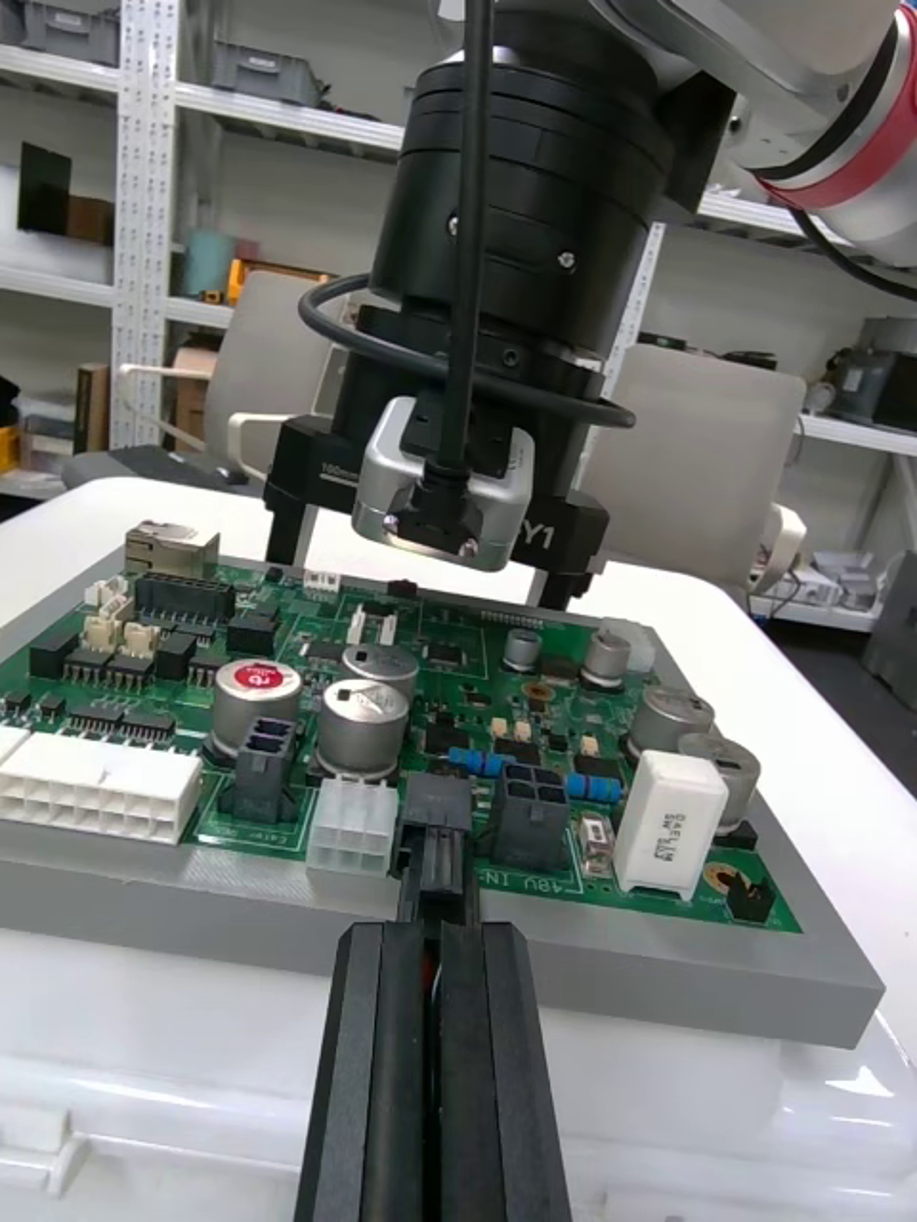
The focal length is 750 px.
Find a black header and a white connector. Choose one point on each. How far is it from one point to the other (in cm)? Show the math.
Black header: at (430, 802), depth ≈ 13.5 cm
White connector: at (348, 837), depth ≈ 12.9 cm
Gap in the image plane ≈ 1.5 cm
Depth gap = 13.5 - 12.9 = 0.6 cm
Distance = sqrt(gap in the image plane^2 + depth gap^2) = sqrt(1.5^2 + 0.6^2) = 1.6 cm
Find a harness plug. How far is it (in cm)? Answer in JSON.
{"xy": [434, 867], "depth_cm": 12.2}
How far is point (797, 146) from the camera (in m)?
0.251
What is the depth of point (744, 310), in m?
2.608
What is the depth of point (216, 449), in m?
1.788
